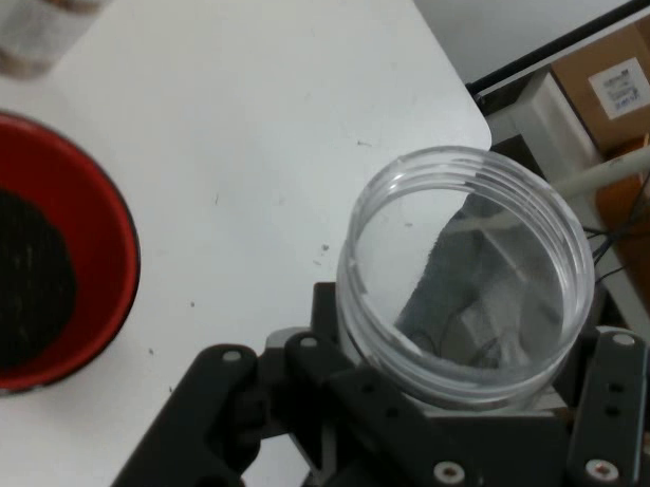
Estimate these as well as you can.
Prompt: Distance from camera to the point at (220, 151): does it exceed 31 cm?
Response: yes

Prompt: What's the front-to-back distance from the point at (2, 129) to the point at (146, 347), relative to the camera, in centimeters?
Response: approximately 8.4 cm

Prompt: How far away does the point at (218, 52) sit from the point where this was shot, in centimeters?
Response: approximately 56.8 cm

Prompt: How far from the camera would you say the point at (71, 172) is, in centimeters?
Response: approximately 38.6 cm

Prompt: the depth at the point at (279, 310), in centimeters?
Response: approximately 53.6 cm

